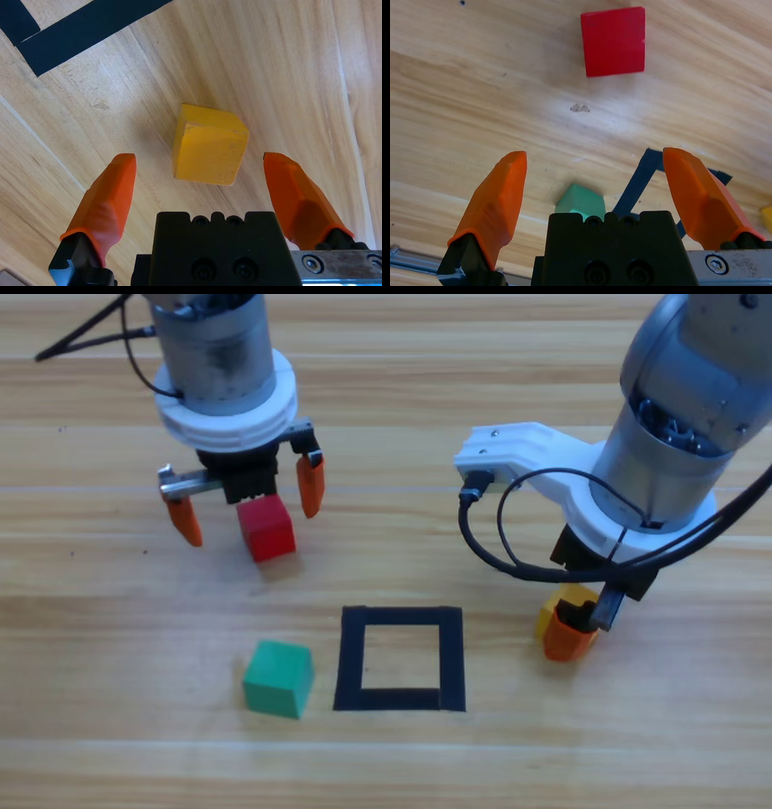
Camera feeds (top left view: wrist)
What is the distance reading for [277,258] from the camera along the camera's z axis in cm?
6.7

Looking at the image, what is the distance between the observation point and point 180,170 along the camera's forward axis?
14.2 cm

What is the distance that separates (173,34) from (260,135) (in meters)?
0.098

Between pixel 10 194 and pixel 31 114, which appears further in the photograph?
pixel 10 194

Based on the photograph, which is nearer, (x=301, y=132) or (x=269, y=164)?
(x=269, y=164)

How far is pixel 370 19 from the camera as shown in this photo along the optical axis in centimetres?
15.6

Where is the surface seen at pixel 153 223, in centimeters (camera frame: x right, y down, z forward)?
(-3.4, 6.9, 21.2)

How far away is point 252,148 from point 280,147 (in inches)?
0.92

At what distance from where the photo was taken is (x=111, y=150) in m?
0.177

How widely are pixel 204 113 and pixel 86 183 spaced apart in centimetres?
11.1

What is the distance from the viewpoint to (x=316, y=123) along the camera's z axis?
0.608 ft

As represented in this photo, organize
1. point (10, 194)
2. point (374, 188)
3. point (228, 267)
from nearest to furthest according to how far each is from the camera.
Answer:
1. point (228, 267)
2. point (10, 194)
3. point (374, 188)

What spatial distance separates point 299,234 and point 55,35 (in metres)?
0.175

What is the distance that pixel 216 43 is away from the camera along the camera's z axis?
0.152m

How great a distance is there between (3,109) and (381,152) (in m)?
0.300

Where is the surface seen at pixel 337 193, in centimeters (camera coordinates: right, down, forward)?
(13.9, 4.4, 22.0)

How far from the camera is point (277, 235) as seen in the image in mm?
73

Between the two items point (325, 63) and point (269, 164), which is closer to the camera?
point (269, 164)

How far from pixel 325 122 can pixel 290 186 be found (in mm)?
99

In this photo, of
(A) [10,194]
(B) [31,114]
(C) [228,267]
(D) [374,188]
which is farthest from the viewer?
(D) [374,188]

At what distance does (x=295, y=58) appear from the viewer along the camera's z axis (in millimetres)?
162

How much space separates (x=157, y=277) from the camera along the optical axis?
62mm

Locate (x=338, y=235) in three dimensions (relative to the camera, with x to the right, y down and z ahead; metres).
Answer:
(0.057, 0.034, 0.089)
